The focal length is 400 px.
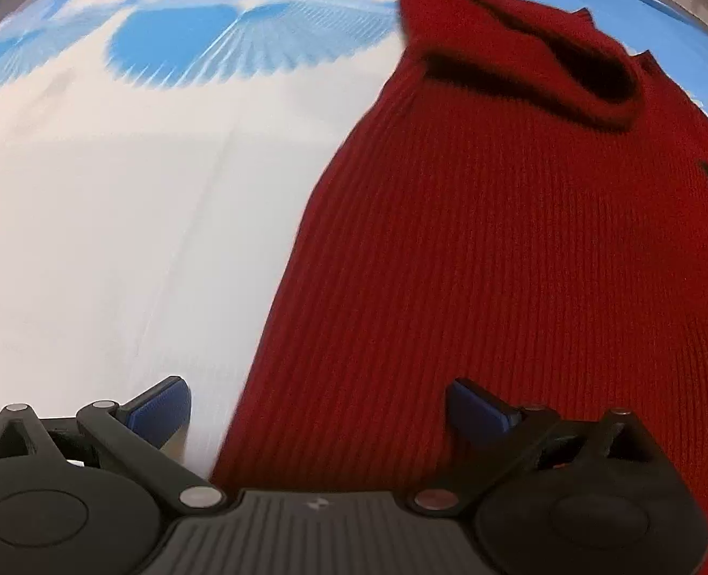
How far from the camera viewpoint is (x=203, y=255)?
194 mm

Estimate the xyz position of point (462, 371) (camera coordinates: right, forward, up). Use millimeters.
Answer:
(48, 170, -37)

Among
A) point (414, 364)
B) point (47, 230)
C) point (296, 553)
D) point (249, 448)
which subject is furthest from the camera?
point (47, 230)

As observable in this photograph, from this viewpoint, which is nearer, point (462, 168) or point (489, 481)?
point (489, 481)

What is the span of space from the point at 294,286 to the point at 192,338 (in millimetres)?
54

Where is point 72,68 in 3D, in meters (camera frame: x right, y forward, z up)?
(-0.263, 0.268, 0.211)

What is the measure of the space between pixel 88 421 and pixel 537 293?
0.197 metres

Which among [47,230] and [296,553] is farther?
[47,230]

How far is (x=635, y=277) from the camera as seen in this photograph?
203mm

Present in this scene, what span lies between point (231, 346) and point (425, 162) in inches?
5.67

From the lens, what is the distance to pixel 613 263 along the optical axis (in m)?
0.205

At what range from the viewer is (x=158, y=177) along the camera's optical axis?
0.705ft

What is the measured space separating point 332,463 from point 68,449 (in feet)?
0.320

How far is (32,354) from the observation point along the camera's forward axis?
0.522 feet

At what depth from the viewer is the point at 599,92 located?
26.4 centimetres

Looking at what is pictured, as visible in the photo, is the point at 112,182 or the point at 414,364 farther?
the point at 112,182

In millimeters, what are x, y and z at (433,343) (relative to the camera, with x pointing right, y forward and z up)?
(35, 174, -25)

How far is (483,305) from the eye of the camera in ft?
0.607

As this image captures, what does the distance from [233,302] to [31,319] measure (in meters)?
0.120

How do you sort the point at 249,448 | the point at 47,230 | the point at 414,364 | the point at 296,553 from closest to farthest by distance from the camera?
the point at 296,553
the point at 249,448
the point at 414,364
the point at 47,230

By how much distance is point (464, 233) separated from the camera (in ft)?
0.660

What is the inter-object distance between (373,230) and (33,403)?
0.198 metres

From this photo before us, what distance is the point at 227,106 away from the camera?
0.247 meters
